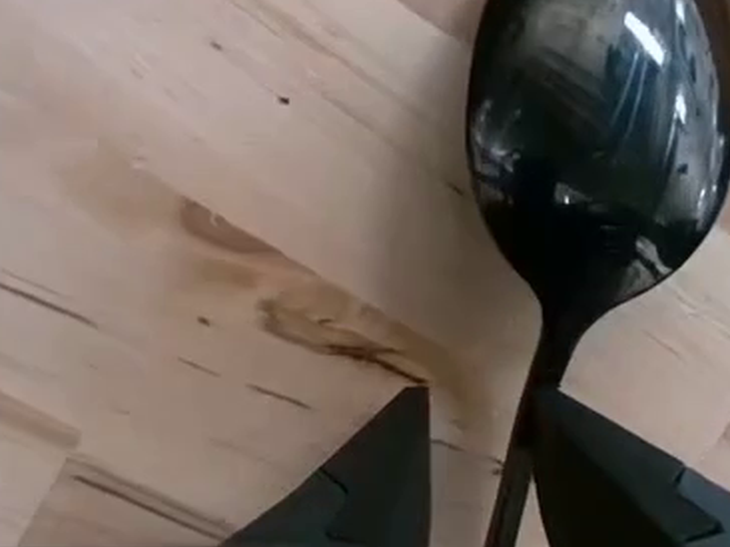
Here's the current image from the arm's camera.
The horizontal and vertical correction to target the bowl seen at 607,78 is 1 centimetre to the right and 5 centimetres up.
